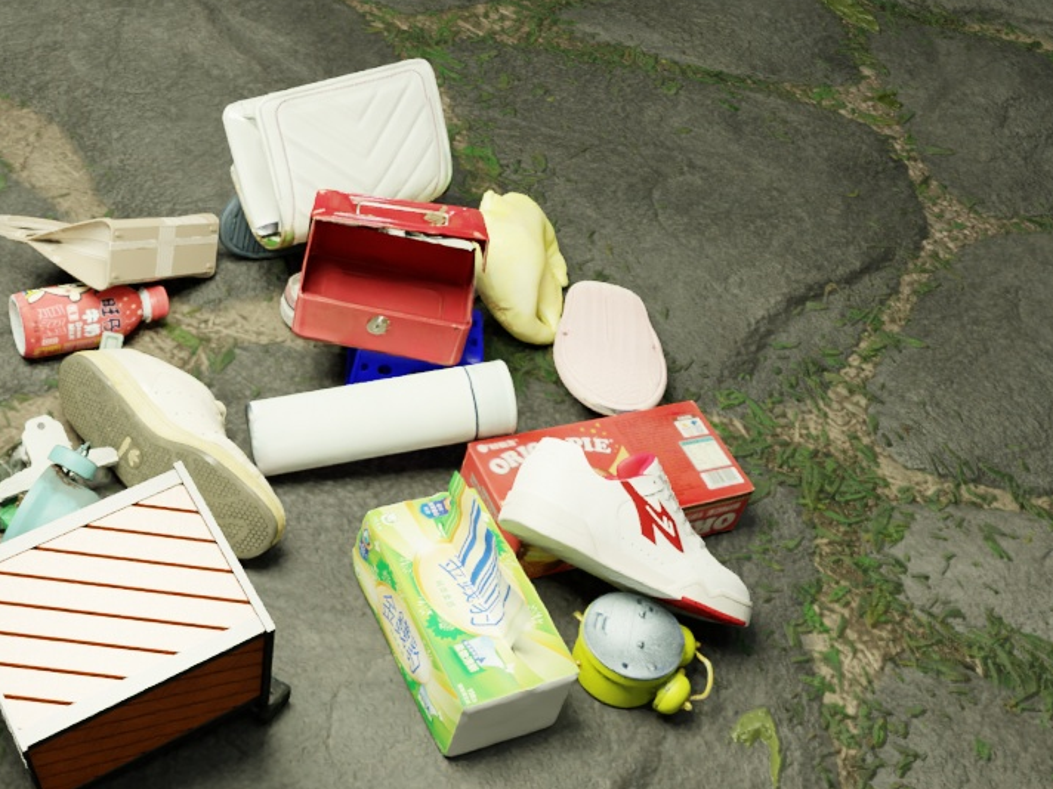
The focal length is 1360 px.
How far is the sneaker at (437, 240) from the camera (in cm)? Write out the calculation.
Edge pixels: (281, 316), (475, 242)
Real span across the line of sight ≈ 20.3 cm
Span in the image = sqrt((475 - 281)^2 + (316 - 242)^2) = 208 px
Distance = focal length * real span / span in the image = 1360 * 20.3 / 208 = 132.7 cm
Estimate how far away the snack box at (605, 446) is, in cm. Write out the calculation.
Edge pixels: (490, 509), (733, 455)
Real span across the line of sight ≈ 21.8 cm
Span in the image = sqrt((733 - 490)^2 + (509 - 455)^2) = 249 px
Distance = focal length * real span / span in the image = 1360 * 21.8 / 249 = 119.1 cm
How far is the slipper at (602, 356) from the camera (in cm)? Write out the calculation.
Edge pixels: (607, 283), (607, 415)
Real span across the line of sight ≈ 13.0 cm
Span in the image = 415 - 283 = 132 px
Distance = focal length * real span / span in the image = 1360 * 13.0 / 132 = 133.9 cm
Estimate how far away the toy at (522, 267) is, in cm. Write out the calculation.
Edge pixels: (525, 194), (521, 341)
Real span across the line of sight ≈ 14.6 cm
Span in the image = sqrt((525 - 521)^2 + (341 - 194)^2) = 147 px
Distance = focal length * real span / span in the image = 1360 * 14.6 / 147 = 135.1 cm
